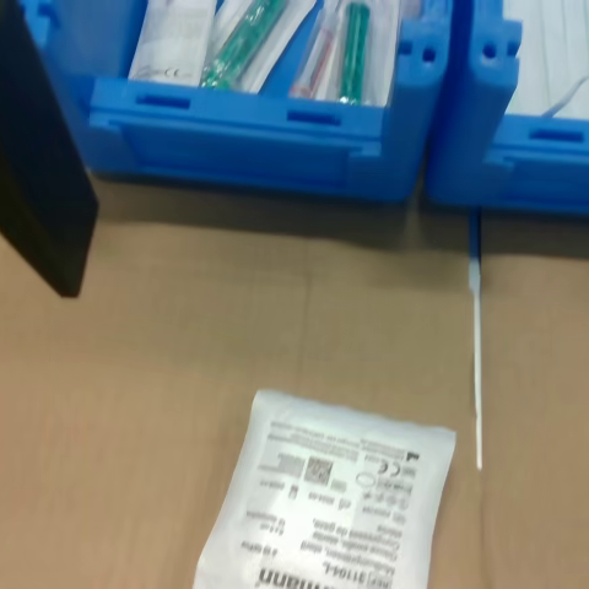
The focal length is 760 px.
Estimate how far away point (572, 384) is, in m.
0.308
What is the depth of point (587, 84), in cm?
35.1
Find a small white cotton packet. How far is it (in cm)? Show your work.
Location: (331, 508)
Endpoints: (229, 488), (434, 529)
Size in the image = √((434 − 229)² + (529 − 488)²) = 209 px
Physical size ≈ 7.0 cm
Depth = focal length × physical size ÷ size in the image = 760 × 7.0 ÷ 209 = 25.5 cm
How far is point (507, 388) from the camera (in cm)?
30.6
